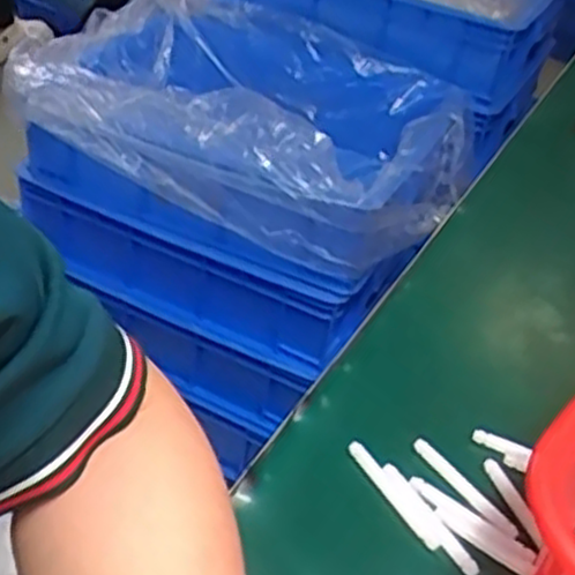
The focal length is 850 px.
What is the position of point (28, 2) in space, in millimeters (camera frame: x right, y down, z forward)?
(-711, -780, 2293)

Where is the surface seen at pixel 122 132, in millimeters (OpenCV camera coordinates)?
(-156, -148, 802)

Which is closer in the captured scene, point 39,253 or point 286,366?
point 39,253

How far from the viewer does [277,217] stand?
795 mm

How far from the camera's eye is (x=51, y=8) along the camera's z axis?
223.9cm

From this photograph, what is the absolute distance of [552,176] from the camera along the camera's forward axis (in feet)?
2.24

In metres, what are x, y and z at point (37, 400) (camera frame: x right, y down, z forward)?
(-0.083, 0.037, 0.282)

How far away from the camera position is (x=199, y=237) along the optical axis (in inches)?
33.60

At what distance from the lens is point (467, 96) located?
3.214 feet

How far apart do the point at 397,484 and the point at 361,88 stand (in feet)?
2.27

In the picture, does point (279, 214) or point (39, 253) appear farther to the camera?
point (279, 214)

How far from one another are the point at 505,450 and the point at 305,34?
71.7 centimetres

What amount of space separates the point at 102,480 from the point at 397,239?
579mm

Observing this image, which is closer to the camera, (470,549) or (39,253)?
(39,253)

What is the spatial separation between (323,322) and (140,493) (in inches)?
22.06

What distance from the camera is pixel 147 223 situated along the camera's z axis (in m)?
0.87

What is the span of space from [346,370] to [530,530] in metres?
0.12

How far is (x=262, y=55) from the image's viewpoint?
1.03 metres

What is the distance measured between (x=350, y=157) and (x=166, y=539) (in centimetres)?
78.2

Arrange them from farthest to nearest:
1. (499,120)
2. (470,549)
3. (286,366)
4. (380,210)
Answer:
(499,120) → (286,366) → (380,210) → (470,549)

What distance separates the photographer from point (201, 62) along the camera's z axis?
1072 millimetres

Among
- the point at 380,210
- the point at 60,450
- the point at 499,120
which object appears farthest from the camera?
the point at 499,120

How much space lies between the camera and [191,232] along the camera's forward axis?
2.800ft
